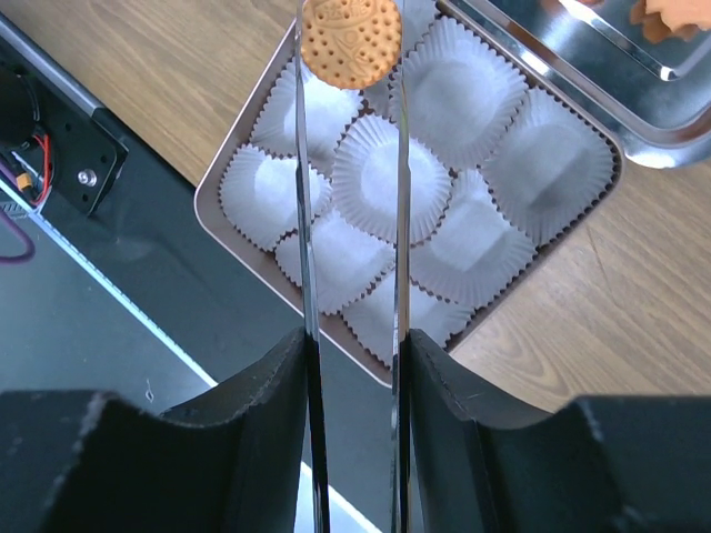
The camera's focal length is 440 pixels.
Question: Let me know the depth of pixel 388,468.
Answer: 35.1cm.

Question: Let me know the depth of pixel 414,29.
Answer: 24.1cm.

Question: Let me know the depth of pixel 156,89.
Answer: 32.4cm.

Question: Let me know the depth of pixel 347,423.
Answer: 35.1cm.

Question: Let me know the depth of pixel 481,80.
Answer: 23.9cm.

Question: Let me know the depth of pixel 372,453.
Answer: 35.2cm.

